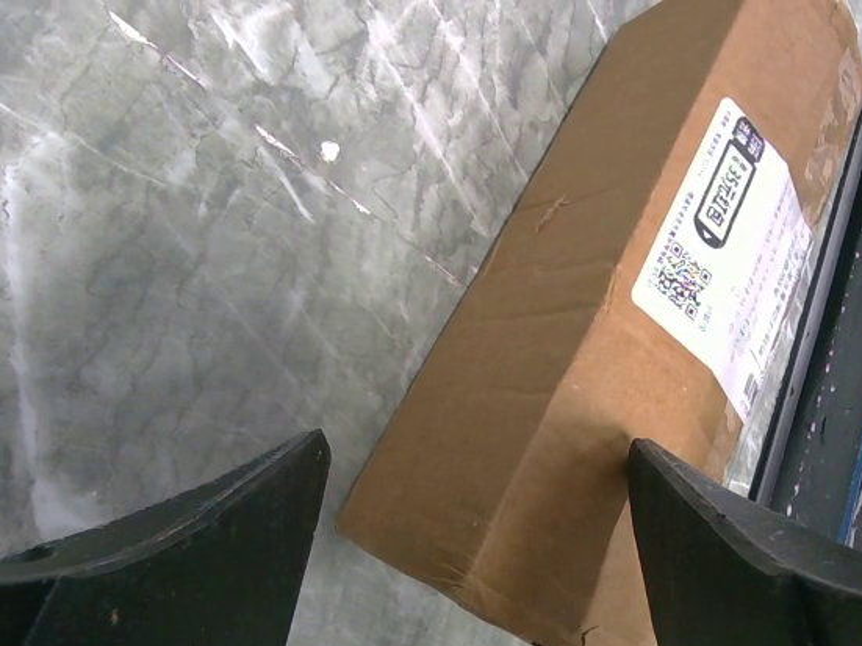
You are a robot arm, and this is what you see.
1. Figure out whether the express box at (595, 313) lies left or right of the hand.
Right
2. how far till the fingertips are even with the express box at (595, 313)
Roughly 2.5 centimetres
